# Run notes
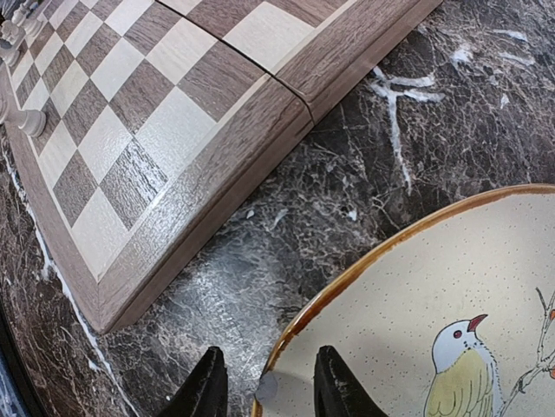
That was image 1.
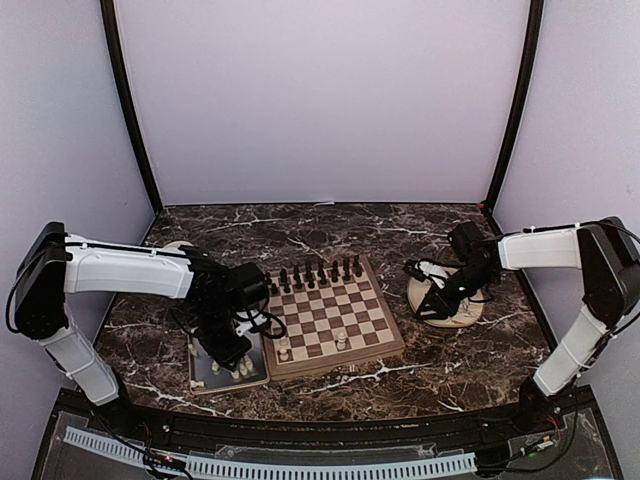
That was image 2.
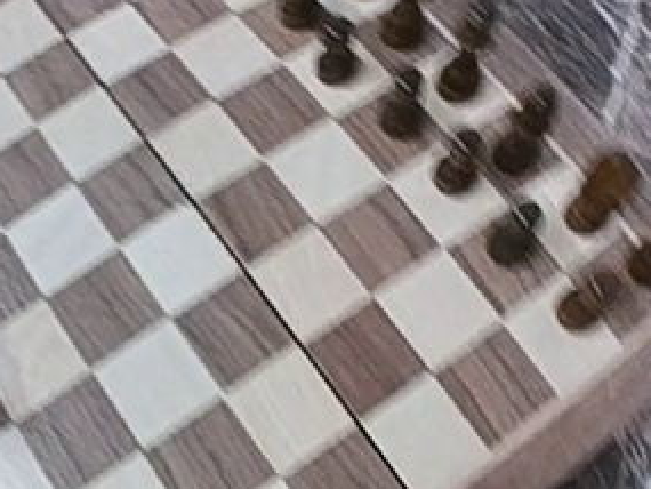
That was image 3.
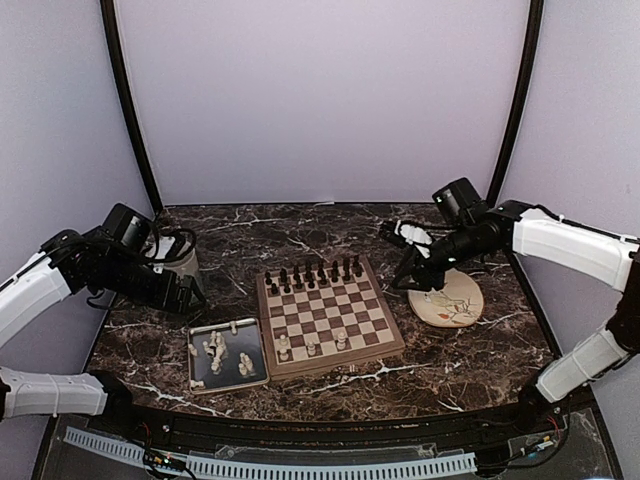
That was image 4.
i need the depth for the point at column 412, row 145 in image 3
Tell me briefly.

27.3 cm or so.

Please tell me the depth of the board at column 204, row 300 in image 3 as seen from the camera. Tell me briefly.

Roughly 24.5 cm from the viewpoint.

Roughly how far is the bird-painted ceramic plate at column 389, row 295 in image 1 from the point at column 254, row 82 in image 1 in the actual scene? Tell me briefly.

Estimated: 9.5 cm.

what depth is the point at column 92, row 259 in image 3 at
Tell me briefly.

I'd say 24.9 cm.

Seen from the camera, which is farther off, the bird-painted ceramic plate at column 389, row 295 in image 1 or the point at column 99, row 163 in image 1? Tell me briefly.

The point at column 99, row 163 in image 1 is deeper.

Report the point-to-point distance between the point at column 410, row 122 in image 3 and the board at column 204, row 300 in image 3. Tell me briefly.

Just about 9.3 cm.

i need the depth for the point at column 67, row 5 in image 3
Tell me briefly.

Its depth is about 29.4 cm.

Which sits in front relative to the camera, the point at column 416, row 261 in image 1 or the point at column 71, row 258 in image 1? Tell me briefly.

Pretty sure it's the point at column 416, row 261 in image 1.

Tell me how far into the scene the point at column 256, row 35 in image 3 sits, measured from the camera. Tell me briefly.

Roughly 29.1 cm.

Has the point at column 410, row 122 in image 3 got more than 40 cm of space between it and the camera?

No

